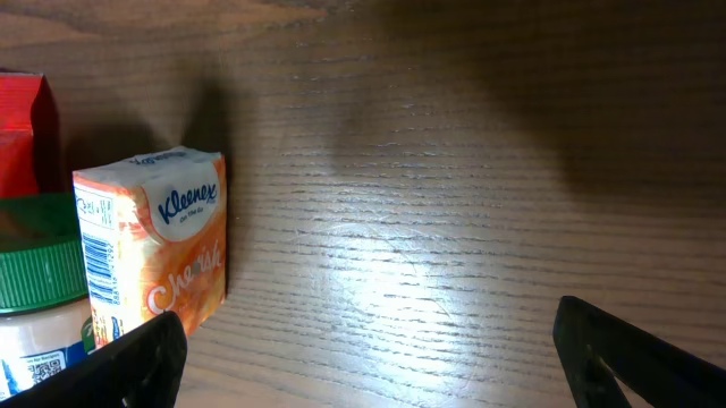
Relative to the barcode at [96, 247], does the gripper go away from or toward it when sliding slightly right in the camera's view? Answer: away from
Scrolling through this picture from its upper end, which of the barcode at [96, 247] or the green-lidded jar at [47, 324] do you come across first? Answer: the barcode
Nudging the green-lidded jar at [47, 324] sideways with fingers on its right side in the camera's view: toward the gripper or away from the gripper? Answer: away from the gripper
